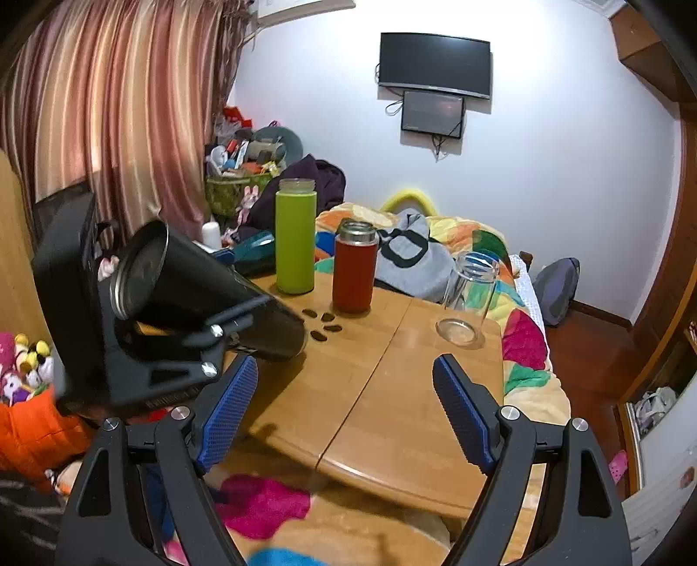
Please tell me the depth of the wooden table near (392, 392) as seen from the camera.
26.7 centimetres
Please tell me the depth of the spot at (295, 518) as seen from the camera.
17.8 centimetres
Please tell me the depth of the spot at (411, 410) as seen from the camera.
24.6 centimetres
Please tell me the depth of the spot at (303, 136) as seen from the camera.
184.0 centimetres
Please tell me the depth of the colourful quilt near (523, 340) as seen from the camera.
48.3 centimetres
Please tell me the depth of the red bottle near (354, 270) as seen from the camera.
36.9 centimetres
